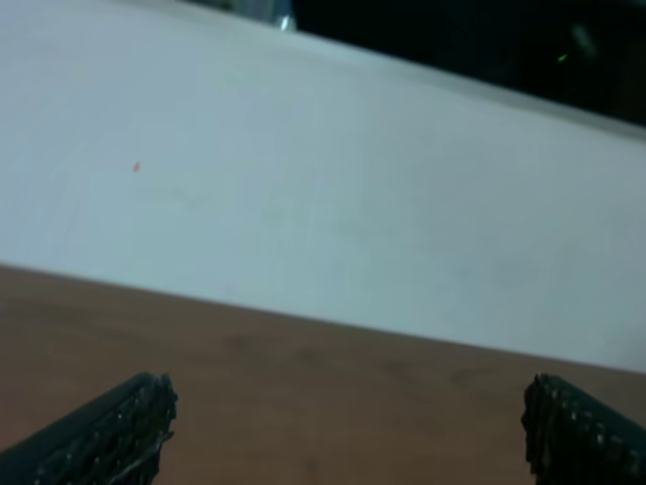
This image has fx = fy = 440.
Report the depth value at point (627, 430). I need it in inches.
Somewhere near 2.6 inches.
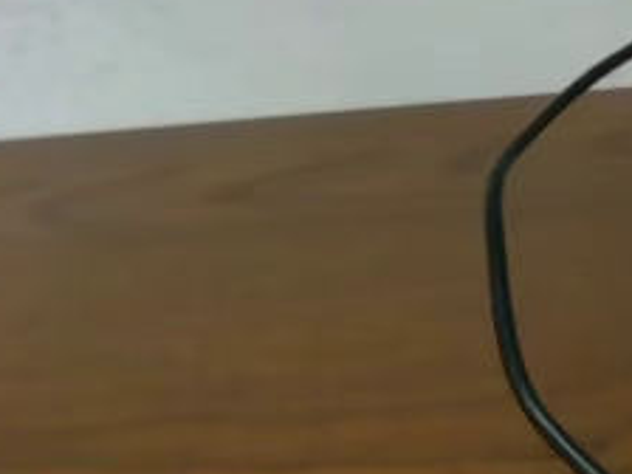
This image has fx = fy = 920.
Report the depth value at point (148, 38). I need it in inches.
Somewhere near 24.5 inches.
